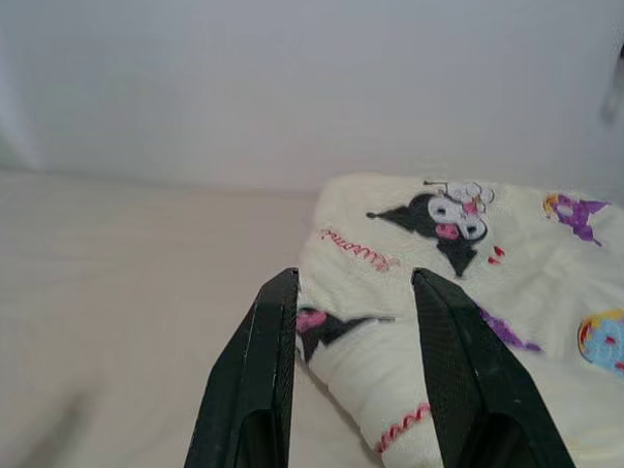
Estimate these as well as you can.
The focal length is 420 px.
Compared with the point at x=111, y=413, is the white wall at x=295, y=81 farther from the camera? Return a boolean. true
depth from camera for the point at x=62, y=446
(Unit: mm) about 453 mm
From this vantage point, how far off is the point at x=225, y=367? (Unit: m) about 0.075 m
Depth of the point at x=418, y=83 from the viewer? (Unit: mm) about 824 mm
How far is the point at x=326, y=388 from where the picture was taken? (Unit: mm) about 516 mm
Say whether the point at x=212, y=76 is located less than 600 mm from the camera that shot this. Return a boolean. false
